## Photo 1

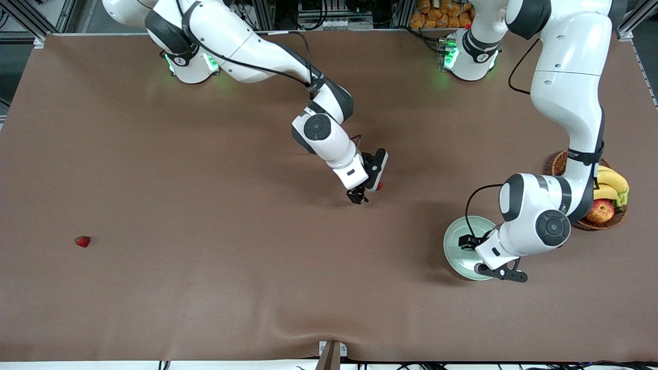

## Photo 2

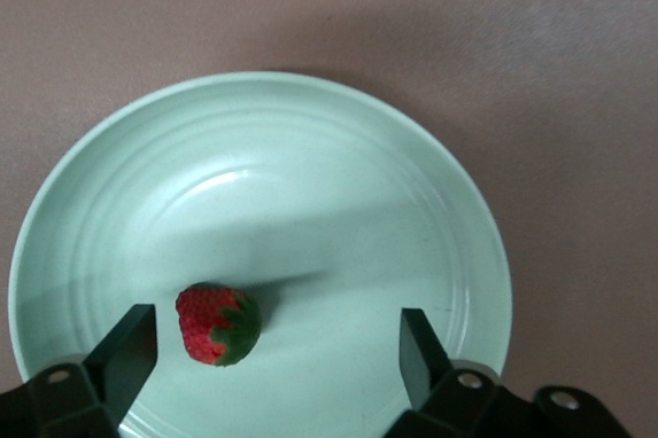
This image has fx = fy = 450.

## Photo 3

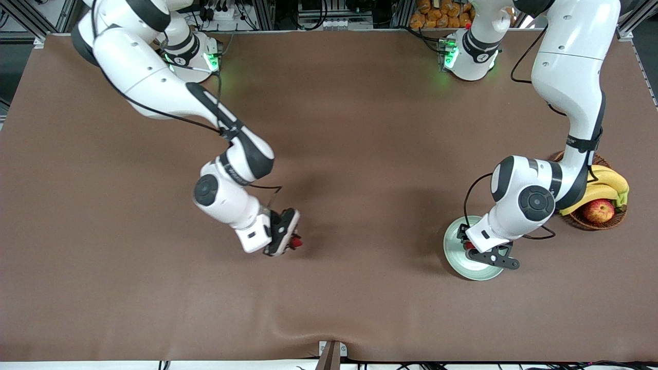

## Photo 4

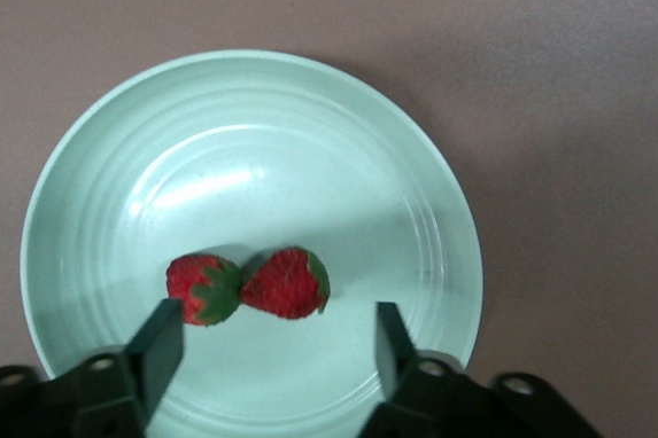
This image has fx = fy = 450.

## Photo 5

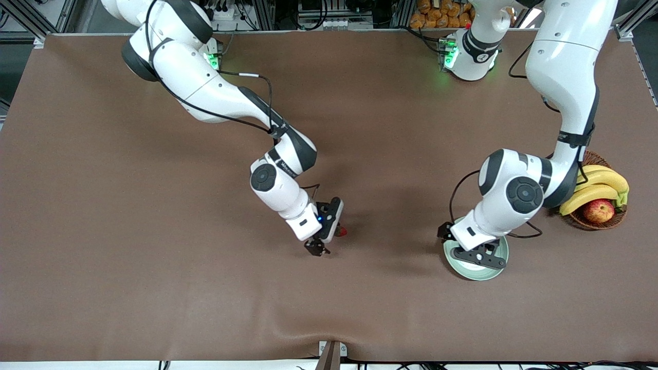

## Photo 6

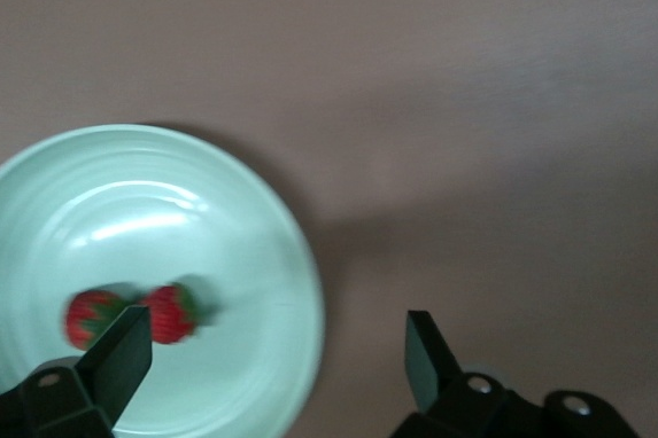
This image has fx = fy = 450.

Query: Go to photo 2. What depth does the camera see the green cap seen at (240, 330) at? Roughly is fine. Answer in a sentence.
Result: The green cap seen at (240, 330) has a depth from the camera of 175 millimeters.
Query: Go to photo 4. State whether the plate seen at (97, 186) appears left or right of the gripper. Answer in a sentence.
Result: Measured against the claw, the plate seen at (97, 186) lies left.
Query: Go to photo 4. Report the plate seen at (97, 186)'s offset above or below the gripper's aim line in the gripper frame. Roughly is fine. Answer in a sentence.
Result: Looking through the wrist camera, the vertical separation between the gripper's forward line and the plate seen at (97, 186) is 50 millimeters up.
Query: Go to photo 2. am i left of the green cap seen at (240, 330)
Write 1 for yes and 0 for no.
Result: 0
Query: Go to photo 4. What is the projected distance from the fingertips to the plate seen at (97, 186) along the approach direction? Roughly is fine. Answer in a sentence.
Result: Along the tool axis, the plate seen at (97, 186) sits beyond the tool tip by 43 millimeters.
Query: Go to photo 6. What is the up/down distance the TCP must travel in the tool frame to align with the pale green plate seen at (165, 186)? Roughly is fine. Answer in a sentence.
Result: The gripper's vertical error to the pale green plate seen at (165, 186), expressed in its own frame, is 45 millimeters up.
